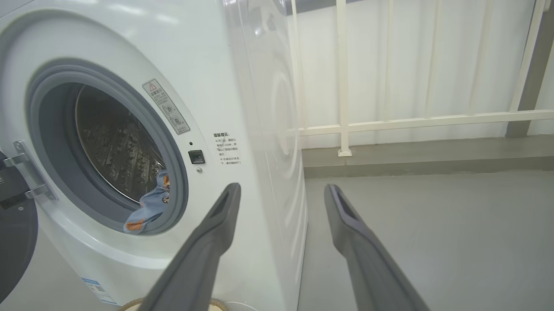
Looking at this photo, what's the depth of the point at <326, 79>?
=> 110.1 centimetres.
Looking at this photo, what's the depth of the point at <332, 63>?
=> 106.3 centimetres.
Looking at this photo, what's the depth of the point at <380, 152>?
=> 117.5 centimetres.
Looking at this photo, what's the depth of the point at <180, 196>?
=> 37.0 centimetres.
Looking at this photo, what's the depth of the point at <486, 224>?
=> 69.3 centimetres.
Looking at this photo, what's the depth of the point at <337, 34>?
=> 98.3 centimetres.
